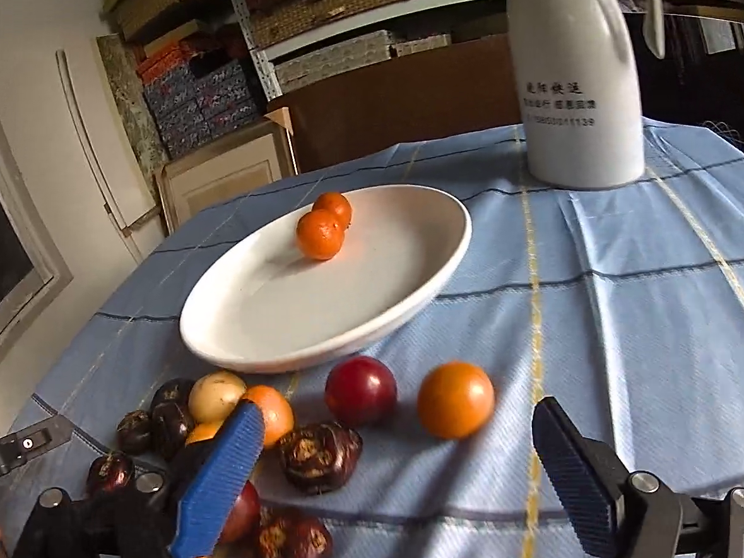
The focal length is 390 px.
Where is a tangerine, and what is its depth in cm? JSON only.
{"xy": [318, 231], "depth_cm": 34.3}
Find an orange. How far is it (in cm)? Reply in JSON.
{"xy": [454, 394], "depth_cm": 17.5}
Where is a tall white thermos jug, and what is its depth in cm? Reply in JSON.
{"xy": [573, 60], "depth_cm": 28.7}
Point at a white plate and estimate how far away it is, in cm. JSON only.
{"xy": [269, 308], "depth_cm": 32.9}
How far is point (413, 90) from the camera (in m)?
1.069
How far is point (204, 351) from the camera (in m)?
0.245
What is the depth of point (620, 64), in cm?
27.9
